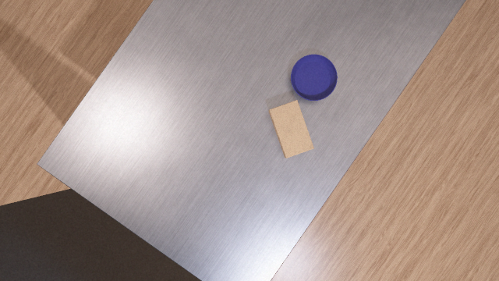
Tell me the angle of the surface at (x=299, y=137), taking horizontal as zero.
About 0°
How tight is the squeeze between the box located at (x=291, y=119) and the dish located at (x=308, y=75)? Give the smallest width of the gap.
About 1.2 centimetres
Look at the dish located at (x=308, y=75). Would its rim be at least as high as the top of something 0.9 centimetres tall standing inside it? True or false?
True
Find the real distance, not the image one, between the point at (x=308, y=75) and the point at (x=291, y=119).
About 11.2 centimetres
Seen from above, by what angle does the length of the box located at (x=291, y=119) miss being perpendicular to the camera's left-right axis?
About 23°
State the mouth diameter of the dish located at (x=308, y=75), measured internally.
About 9.9 centimetres
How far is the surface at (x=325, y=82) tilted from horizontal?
About 1°
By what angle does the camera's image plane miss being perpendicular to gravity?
About 1°
